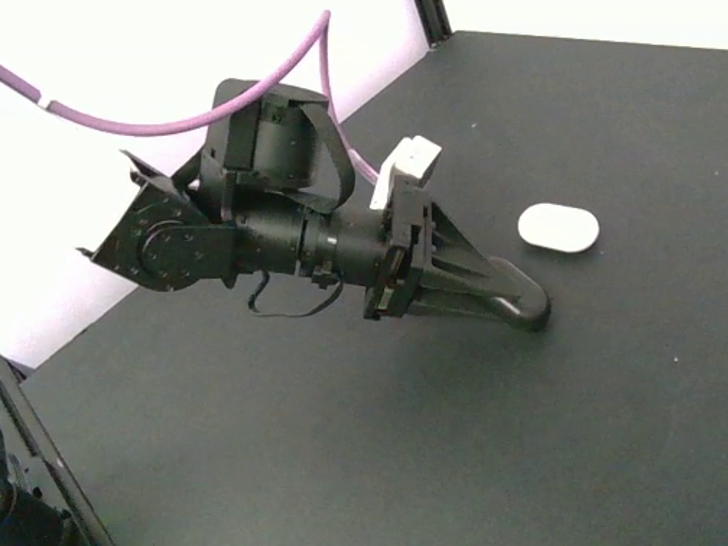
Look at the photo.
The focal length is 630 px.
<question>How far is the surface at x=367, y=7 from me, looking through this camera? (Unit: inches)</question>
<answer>34.4 inches</answer>
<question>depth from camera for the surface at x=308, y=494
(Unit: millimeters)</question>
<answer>428 millimeters</answer>
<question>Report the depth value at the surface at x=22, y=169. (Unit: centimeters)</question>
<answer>67.2 centimeters</answer>
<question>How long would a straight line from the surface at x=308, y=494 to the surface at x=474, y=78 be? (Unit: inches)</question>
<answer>21.8 inches</answer>
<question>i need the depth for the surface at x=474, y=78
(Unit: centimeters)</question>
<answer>77.5 centimeters</answer>
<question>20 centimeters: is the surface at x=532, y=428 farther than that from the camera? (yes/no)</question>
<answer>Yes</answer>
